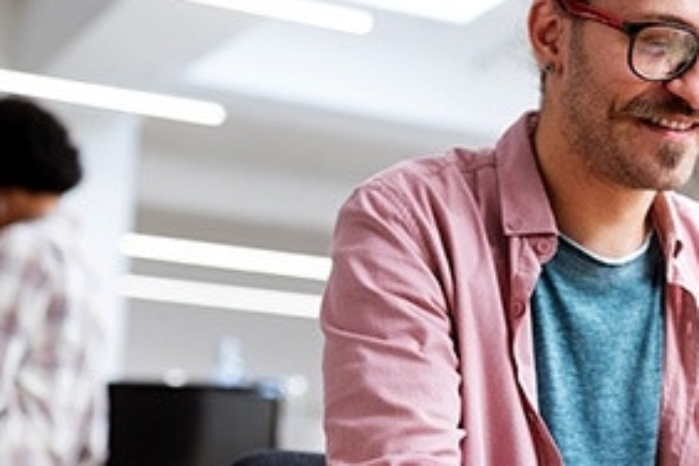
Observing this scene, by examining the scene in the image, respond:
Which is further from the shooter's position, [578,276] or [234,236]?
[234,236]

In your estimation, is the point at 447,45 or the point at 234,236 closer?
the point at 447,45

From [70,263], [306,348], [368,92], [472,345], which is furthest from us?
[306,348]

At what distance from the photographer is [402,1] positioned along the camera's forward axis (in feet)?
24.4

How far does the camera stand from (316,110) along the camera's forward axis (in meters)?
8.03

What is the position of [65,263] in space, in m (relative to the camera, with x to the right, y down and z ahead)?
(-0.49, 0.05, 2.72)

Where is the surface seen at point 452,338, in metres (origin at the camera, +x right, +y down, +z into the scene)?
(0.08, 0.09, 1.29)

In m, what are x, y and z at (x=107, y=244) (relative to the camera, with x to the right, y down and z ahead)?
(-1.20, 0.06, 7.85)

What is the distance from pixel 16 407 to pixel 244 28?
4.18 metres

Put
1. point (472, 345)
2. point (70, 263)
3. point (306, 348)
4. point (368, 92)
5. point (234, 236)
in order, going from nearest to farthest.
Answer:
point (472, 345) → point (70, 263) → point (368, 92) → point (234, 236) → point (306, 348)

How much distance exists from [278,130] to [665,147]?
769 centimetres

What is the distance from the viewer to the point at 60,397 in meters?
2.72

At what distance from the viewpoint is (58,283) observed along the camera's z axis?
2.71 meters

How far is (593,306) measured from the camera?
4.54 ft

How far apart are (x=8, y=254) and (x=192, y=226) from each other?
8427 millimetres

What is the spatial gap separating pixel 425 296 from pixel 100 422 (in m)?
1.73

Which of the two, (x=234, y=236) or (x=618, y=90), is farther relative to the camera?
(x=234, y=236)

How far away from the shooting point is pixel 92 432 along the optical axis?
2835 millimetres

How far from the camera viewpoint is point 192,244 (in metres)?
11.4

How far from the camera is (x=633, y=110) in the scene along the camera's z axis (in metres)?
1.29

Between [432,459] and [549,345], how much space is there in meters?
0.25

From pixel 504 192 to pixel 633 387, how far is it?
205mm

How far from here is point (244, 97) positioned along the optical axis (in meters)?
7.87
